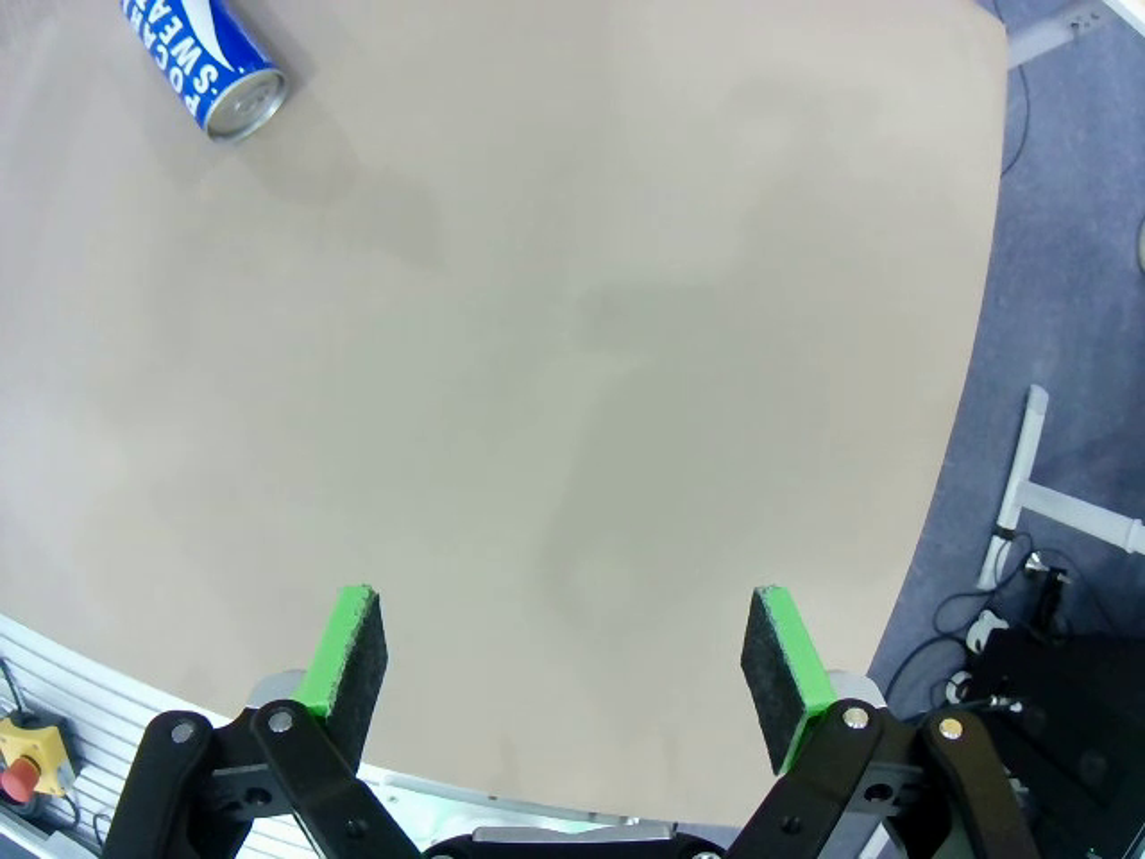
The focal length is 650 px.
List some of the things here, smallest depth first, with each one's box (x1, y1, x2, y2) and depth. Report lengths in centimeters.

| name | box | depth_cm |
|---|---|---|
| blue drink can | [120, 0, 288, 140] | 25.2 |
| white metal stand | [977, 385, 1145, 589] | 123.5 |

